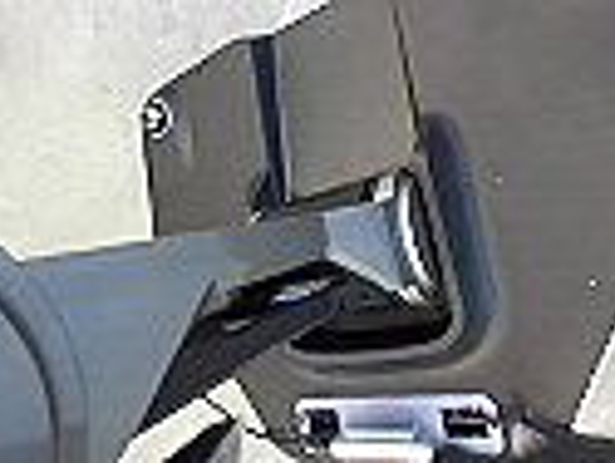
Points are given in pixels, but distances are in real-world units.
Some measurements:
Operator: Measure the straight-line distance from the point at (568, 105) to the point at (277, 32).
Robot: 389 mm
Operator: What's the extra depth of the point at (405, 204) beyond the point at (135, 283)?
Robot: 197 mm
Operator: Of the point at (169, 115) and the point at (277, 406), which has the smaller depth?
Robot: the point at (277, 406)
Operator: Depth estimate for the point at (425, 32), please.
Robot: 436 mm
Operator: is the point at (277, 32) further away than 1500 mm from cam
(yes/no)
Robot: no
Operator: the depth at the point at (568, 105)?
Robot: 367 mm
